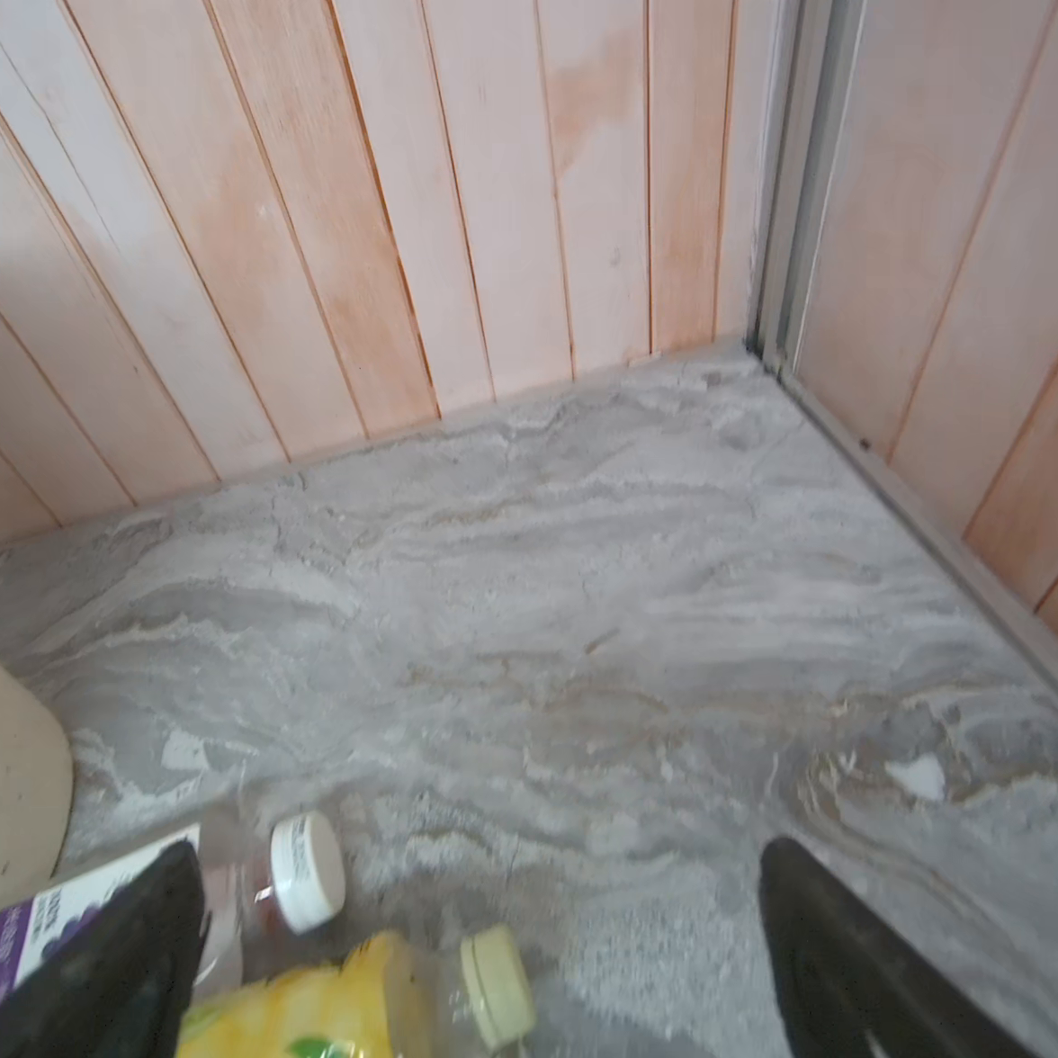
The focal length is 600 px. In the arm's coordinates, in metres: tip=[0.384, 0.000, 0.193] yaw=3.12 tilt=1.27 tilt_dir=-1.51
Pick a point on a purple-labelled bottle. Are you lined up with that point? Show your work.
Purple-labelled bottle: at (18, 929)
Where the gripper would land if it went straight down: (585, 1046)
Error right in the picture: about -0.223 m
Error up in the picture: about 0.036 m
Picture right, in the arm's axes = (cos(yaw), sin(yaw)) = (cos(3.12), sin(3.12)) = (-1.000, 0.022)
Picture up, in the arm's axes = (-sin(yaw), cos(yaw)) = (-0.022, -1.000)
Move = error right * picture right + error up * picture up = -0.223 * (-1.000, 0.022) + 0.036 * (-0.022, -1.000) = (0.222, -0.041) m
Goal = tip + move = (0.384, 0.000) + (0.222, -0.041) = (0.606, -0.041) m
Length of the move = sqrt(0.222^2 + (-0.041)^2) = 0.226 m
Lined up (within 0.02 m)? 0.226 >= 0.02, so no
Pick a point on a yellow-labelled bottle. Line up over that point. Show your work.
Yellow-labelled bottle: at (301, 1015)
Where the gripper would land if it went straight down: (585, 1046)
Error right in the picture: about -0.083 m
Error up in the picture: about 0.003 m
Picture right, in the arm's axes = (cos(yaw), sin(yaw)) = (cos(3.12), sin(3.12)) = (-1.000, 0.022)
Picture up, in the arm's axes = (-sin(yaw), cos(yaw)) = (-0.022, -1.000)
Move = error right * picture right + error up * picture up = -0.083 * (-1.000, 0.022) + 0.003 * (-0.022, -1.000) = (0.083, -0.005) m
Goal = tip + move = (0.384, 0.000) + (0.083, -0.005) = (0.467, -0.005) m
Length of the move = sqrt(0.083^2 + (-0.005)^2) = 0.083 m
Lined up already (within 0.02 m)? 0.083 >= 0.02, so no
